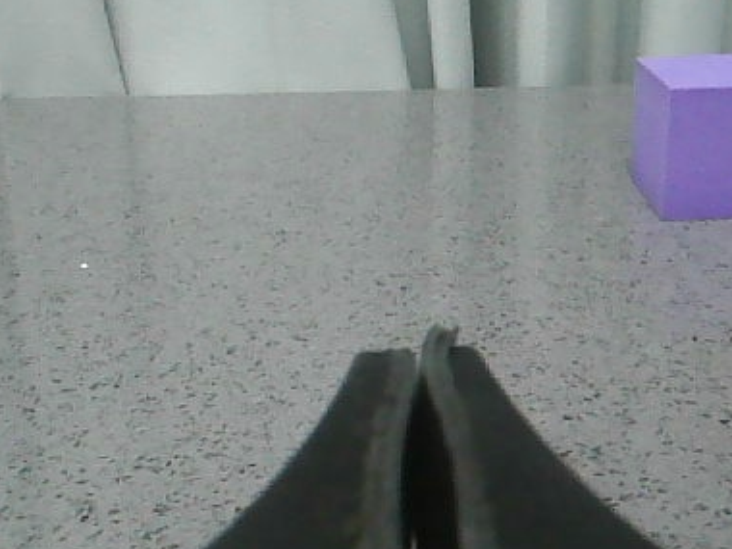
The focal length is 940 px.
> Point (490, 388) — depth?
About 4.2in.
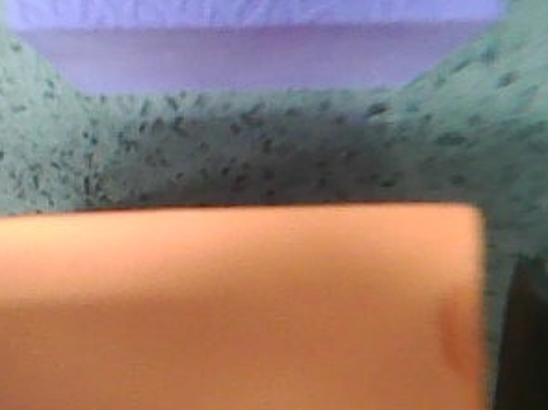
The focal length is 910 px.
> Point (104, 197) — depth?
About 6.6in.
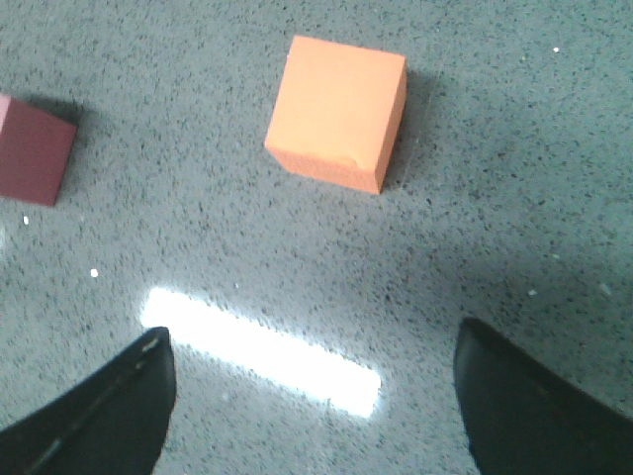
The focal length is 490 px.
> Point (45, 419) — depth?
About 3.0in.
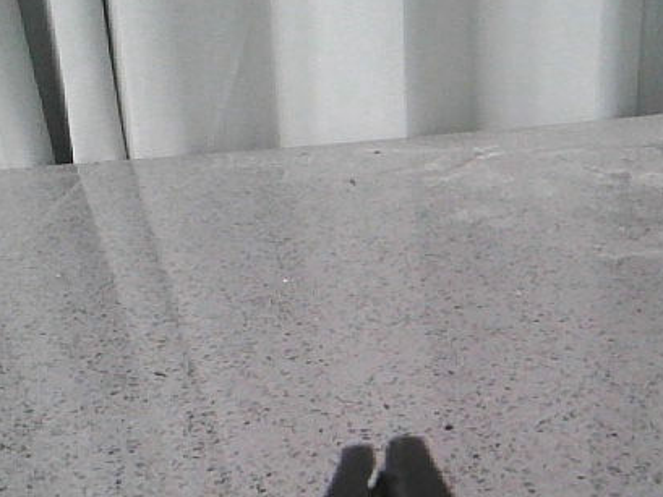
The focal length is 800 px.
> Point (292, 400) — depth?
About 12.0in.
